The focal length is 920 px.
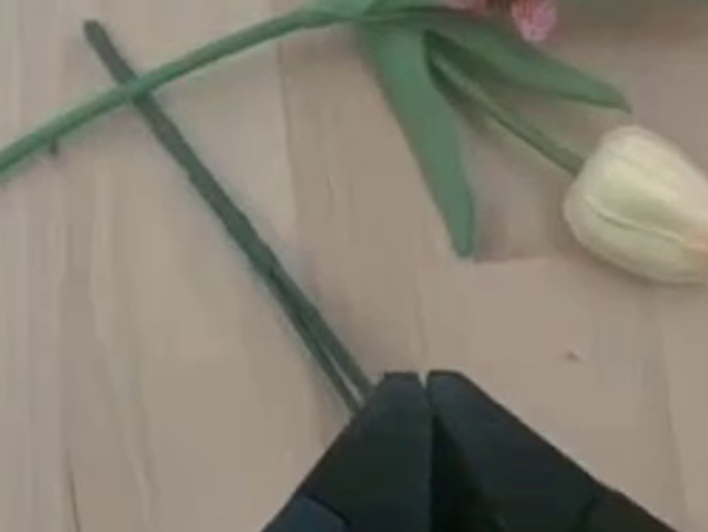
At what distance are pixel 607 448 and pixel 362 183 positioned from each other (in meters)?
0.096

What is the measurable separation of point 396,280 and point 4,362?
0.107 metres

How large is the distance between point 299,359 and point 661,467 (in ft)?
0.327

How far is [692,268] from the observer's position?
239mm

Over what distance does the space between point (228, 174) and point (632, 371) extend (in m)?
0.120

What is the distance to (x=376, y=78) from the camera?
255mm

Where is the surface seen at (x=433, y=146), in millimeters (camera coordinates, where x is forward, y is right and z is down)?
(253, 21, -32)

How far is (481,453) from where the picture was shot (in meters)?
0.084

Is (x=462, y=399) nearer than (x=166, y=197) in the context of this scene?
Yes

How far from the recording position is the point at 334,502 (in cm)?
7.3

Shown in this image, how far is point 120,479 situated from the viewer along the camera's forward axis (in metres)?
0.241

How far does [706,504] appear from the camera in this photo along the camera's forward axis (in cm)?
24.6

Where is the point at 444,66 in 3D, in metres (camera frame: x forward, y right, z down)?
(0.253, 0.024, -0.054)

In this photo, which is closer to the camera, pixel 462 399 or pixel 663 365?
pixel 462 399

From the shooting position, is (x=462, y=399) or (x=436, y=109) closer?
(x=462, y=399)

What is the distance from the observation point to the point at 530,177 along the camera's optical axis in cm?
25.4

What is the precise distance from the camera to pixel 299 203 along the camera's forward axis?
250mm

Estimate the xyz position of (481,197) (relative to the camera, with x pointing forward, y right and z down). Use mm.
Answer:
(252, 34, -18)

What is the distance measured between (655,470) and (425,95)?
0.118 meters

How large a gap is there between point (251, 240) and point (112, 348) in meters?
0.047

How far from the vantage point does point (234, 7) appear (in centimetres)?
25.6
